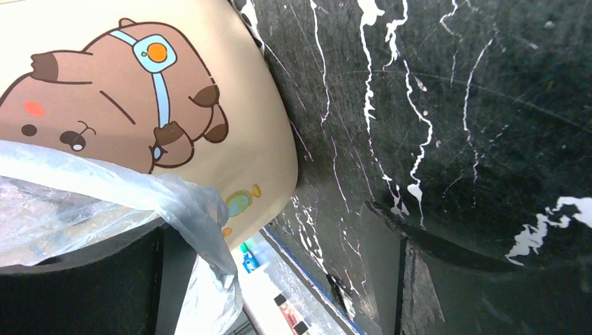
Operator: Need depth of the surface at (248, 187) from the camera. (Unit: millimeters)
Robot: It's 170mm away.
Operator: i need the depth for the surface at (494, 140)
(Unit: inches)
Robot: The camera is 3.2in from the surface at (494, 140).
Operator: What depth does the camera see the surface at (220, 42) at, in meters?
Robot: Maybe 0.152m.
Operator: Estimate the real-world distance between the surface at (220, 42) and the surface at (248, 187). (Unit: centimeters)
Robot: roughly 7.7cm
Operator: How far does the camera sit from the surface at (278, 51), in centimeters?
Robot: Somewhere near 15.6cm.
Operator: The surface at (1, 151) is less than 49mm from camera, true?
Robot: Nope.
